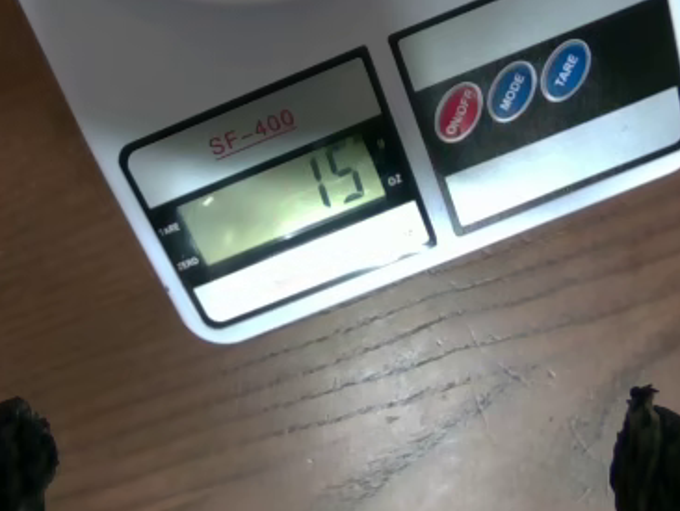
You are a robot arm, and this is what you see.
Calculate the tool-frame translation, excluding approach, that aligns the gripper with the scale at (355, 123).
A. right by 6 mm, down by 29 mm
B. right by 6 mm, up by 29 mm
B
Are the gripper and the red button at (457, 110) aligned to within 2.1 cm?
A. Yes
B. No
B
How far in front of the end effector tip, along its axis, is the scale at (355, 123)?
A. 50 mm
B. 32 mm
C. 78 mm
C
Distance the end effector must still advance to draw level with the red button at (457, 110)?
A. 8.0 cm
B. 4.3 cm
A
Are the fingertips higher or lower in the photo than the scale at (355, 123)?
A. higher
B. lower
B
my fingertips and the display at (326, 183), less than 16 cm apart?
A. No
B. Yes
B
